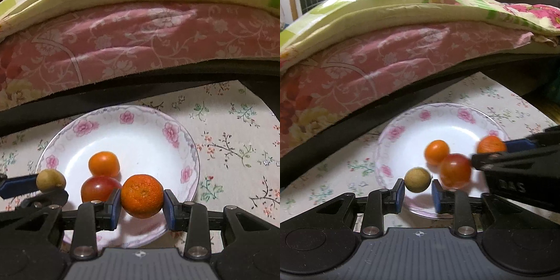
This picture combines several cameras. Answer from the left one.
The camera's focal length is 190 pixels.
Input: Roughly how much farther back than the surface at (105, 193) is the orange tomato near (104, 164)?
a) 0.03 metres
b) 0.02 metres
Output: a)
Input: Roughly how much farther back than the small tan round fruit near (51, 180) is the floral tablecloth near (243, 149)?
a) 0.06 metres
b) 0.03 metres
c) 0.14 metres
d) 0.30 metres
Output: a)
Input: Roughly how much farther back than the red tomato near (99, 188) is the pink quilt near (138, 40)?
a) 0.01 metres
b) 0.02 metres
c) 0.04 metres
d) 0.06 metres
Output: d)
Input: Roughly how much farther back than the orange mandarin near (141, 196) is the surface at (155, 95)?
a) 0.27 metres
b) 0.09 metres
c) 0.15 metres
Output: c)
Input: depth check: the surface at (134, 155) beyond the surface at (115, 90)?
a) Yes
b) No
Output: b)
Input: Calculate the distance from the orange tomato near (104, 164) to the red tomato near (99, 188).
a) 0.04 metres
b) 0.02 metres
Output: a)
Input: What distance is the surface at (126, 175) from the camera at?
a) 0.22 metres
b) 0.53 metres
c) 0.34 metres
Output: a)
